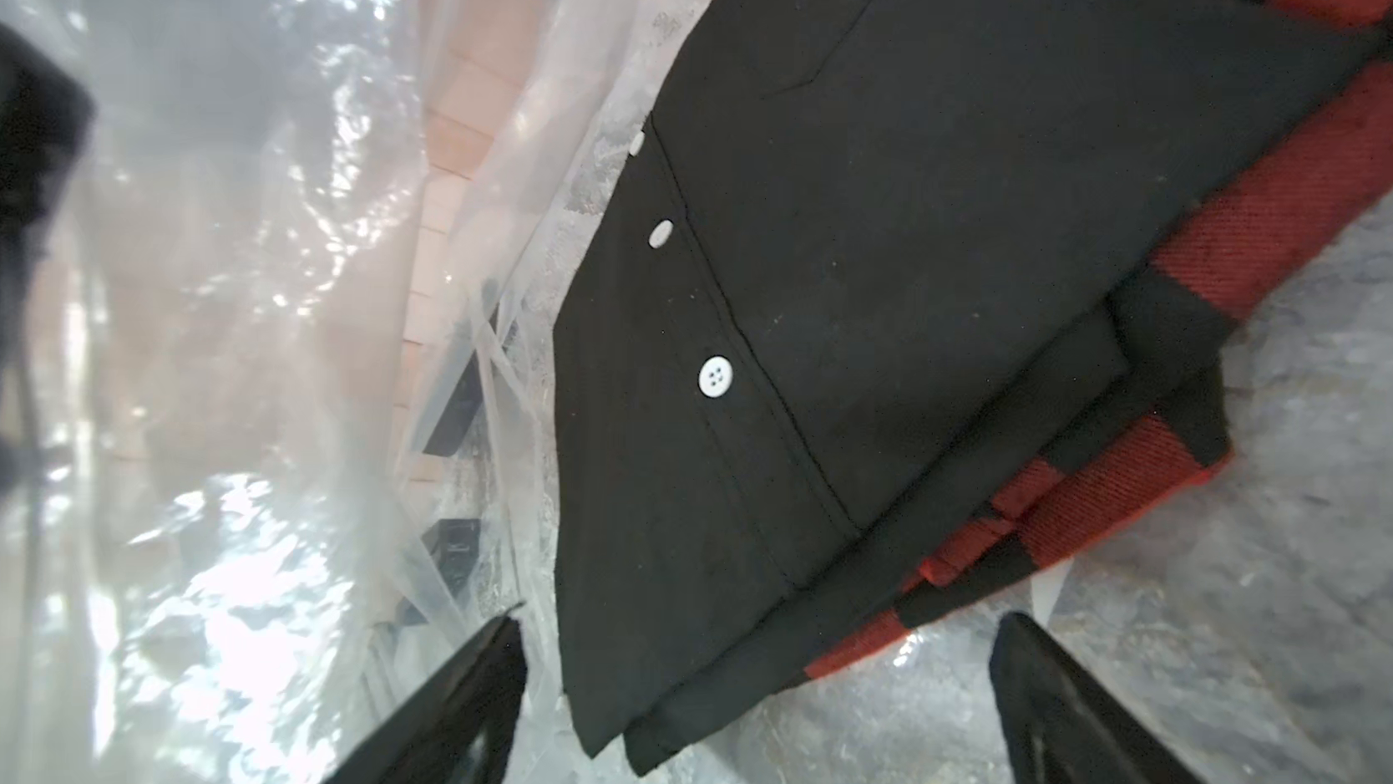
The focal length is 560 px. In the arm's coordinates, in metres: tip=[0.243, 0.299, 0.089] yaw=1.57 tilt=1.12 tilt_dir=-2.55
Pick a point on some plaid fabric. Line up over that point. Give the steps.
Plaid fabric: at (1293, 199)
Where the gripper would land: (962, 627)
Gap right in the image ≈ 0.078 m
Gap up in the image ≈ 0.071 m
Image right, in the arm's axes = (cos(yaw), sin(yaw)) = (cos(1.57), sin(1.57)) = (0.001, 1.000)
Image up, in the arm's axes = (-sin(yaw), cos(yaw)) = (-1.000, 0.001)
Move = gap right × image right + gap up × image up = 0.078 × (0.001, 1.000) + 0.071 × (-1.000, 0.001) = (-0.071, 0.078) m
Target = tip + move = (0.243, 0.299) + (-0.071, 0.078) = (0.172, 0.377) m
Length of the move = √((-0.071)² + 0.078²) = 0.105 m
Lined up to begin with (within 0.02 m)? 0.105 ≥ 0.02, so no
